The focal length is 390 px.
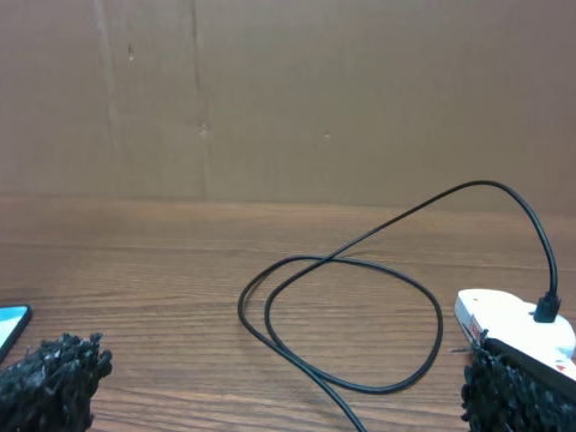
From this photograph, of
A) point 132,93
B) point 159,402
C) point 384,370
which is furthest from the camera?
point 132,93

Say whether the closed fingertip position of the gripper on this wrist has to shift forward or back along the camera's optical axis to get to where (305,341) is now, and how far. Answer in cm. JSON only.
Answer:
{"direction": "forward", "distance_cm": 25.5}

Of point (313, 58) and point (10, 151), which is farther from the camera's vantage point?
point (10, 151)

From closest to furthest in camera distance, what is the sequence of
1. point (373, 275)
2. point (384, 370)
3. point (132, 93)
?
1. point (384, 370)
2. point (373, 275)
3. point (132, 93)

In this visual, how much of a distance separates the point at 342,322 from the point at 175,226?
290mm

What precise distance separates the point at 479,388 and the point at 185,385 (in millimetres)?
266

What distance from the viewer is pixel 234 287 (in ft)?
1.386

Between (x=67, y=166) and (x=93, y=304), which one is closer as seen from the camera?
(x=93, y=304)

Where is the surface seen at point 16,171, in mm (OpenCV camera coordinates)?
(-454, -75, 644)

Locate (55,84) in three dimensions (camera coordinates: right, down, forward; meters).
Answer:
(-0.351, -0.199, 0.583)

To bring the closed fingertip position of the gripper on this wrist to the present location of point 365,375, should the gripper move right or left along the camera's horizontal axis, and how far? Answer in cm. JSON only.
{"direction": "right", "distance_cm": 6.4}

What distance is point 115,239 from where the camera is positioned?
516mm

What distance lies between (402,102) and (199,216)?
338 mm

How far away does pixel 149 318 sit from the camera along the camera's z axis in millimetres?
376

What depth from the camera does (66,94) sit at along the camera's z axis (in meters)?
0.588

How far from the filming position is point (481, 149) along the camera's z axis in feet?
1.889

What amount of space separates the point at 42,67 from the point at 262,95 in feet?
1.088

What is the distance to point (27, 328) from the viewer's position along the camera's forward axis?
36.3 cm

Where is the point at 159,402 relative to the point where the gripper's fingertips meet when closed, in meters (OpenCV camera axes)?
(-0.097, 0.106, 0.197)

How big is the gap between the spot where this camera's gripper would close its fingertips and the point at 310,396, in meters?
0.229

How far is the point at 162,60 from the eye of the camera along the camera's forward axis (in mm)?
559

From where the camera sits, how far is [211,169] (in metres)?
0.619

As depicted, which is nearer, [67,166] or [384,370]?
[384,370]

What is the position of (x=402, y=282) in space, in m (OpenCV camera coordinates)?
(0.127, 0.074, 0.431)

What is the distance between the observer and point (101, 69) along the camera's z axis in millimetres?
569

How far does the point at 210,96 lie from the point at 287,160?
0.148m

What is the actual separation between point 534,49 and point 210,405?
0.576 meters
